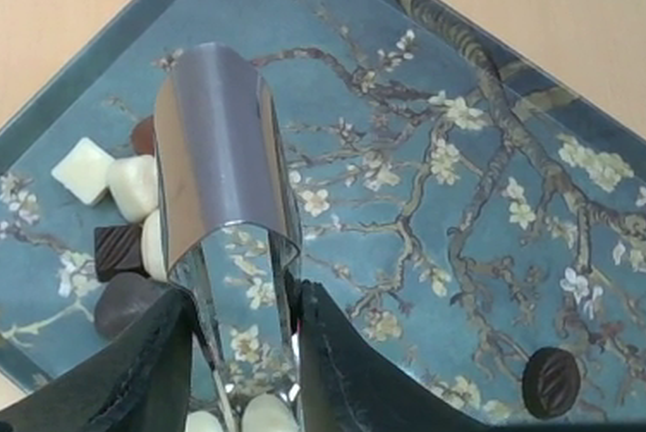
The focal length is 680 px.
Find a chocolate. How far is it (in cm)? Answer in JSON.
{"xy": [550, 377], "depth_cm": 32.9}
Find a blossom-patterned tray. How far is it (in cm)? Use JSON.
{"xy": [490, 222], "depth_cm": 36.7}
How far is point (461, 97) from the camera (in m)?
0.391
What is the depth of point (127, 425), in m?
0.078
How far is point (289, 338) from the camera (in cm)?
13.1
